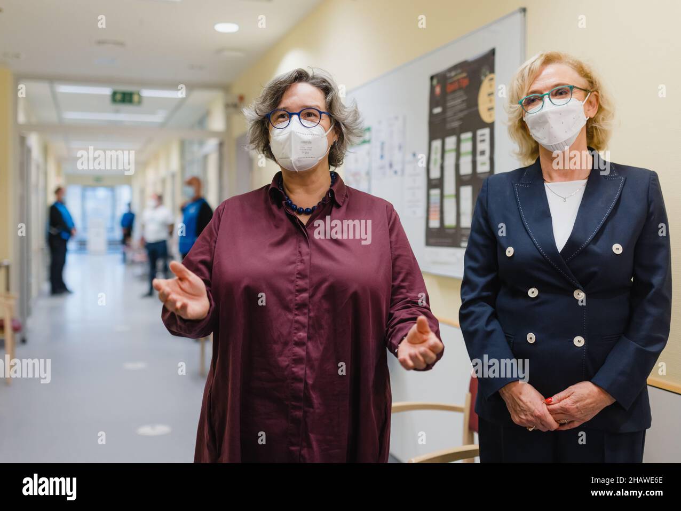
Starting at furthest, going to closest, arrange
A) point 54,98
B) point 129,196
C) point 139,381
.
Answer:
point 129,196 → point 54,98 → point 139,381

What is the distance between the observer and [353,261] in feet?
4.55

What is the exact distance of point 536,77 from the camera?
1603 mm

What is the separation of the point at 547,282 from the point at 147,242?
8936mm

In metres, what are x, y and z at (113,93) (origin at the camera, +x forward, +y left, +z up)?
(7.69, 2.87, 2.05)

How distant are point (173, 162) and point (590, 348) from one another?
13.2 m

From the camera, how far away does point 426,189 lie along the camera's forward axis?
3180mm

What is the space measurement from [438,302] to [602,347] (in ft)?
5.42

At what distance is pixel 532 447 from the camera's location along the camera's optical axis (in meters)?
1.50

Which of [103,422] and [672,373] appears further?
[103,422]

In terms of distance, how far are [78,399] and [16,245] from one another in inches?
141

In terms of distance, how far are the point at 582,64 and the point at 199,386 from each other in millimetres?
4056

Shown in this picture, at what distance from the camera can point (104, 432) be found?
3.73 m

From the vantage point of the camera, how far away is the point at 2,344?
6.58 metres

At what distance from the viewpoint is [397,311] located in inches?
55.8

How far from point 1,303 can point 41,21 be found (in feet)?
7.96

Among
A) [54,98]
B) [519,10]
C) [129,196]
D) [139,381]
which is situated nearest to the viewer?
[519,10]

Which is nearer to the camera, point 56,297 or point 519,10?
point 519,10

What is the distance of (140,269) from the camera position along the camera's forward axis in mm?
14384

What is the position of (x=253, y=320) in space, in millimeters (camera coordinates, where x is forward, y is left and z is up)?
(1381, 199, -147)

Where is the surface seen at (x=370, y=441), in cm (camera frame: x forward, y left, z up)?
(141, -7, -43)

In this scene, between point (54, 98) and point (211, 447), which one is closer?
point (211, 447)

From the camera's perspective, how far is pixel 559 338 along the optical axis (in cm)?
148
